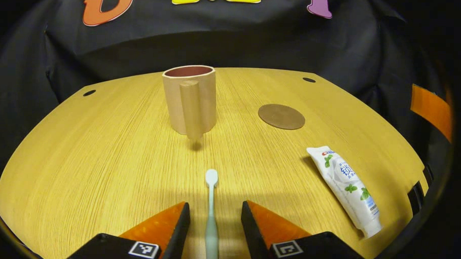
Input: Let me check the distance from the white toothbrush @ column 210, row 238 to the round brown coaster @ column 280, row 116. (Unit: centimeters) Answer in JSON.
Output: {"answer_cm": 24.4}
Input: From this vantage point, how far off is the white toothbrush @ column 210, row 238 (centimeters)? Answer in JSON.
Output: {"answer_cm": 11.8}
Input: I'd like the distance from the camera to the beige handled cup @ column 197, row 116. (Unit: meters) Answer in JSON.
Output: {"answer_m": 0.177}
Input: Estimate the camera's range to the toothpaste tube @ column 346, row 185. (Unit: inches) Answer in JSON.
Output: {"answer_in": 5.2}
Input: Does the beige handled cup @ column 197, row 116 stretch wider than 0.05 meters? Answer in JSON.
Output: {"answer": true}
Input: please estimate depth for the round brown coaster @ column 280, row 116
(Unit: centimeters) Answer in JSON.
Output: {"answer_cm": 27.2}
